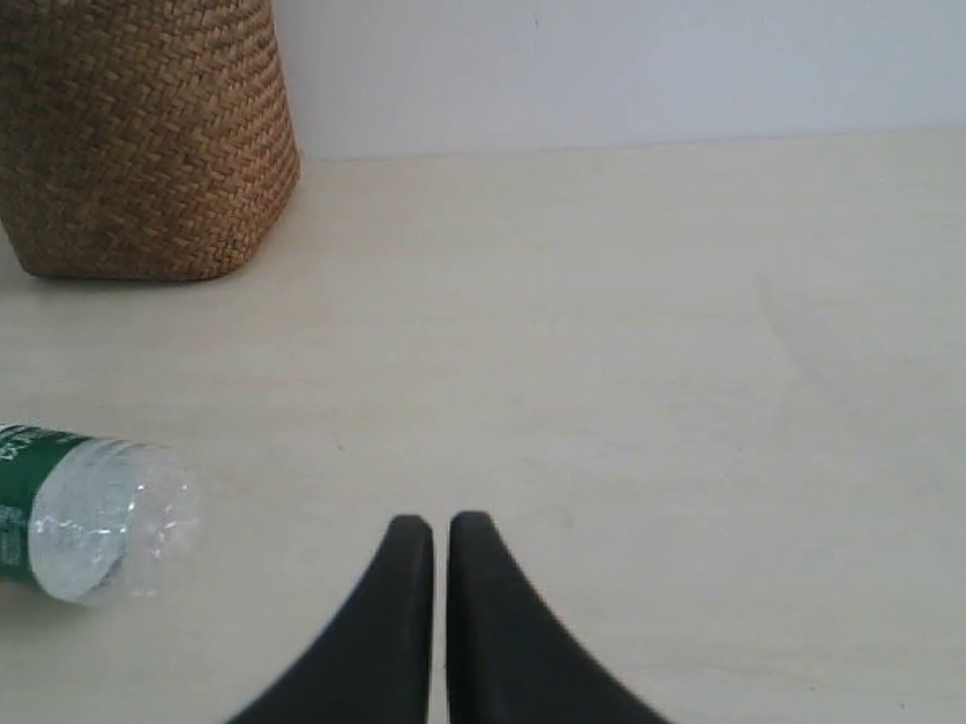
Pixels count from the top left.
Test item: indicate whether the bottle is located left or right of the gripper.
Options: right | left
left

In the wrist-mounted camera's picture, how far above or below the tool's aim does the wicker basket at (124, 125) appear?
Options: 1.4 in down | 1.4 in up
1.4 in up

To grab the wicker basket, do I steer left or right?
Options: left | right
left

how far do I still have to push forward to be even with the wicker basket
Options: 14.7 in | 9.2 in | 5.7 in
14.7 in

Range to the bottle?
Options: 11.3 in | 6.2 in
11.3 in

